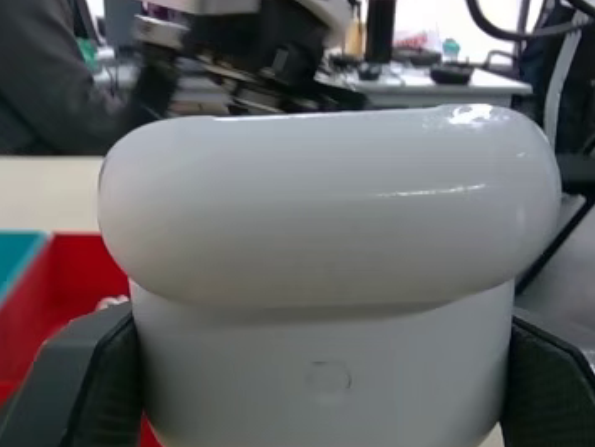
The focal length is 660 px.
**Question:** I'm wondering how far the white case at [325, 300] is from the spot at pixel [475, 168].
**Answer:** 2.2 cm

**Question:** I'm wondering how far the spot at pixel [175, 169] is from the spot at pixel [354, 225].
**Answer:** 2.1 cm

**Question:** I'm wondering how far the spot at pixel [471, 385] is from the spot at pixel [270, 317].
**Answer:** 2.8 cm

